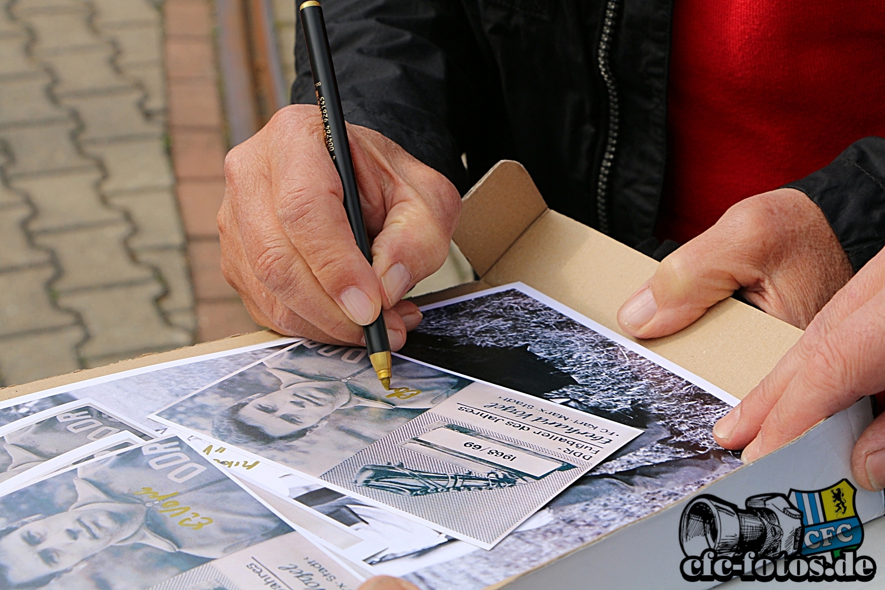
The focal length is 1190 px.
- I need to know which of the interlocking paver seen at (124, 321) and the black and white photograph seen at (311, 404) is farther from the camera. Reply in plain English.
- The interlocking paver, it's more distant.
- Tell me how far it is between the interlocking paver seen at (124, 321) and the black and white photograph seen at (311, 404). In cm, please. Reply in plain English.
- The distance is about 84 cm.
